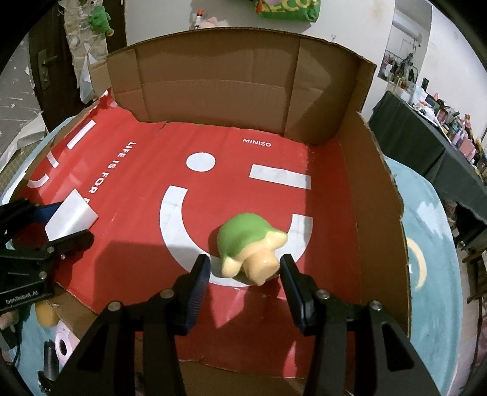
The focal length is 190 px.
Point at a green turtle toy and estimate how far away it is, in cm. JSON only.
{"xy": [247, 241], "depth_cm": 10.5}
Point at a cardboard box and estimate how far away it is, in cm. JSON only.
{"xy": [296, 87], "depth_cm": 16.9}
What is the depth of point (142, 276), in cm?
12.1
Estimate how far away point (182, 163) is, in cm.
19.2
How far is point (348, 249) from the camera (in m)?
0.123
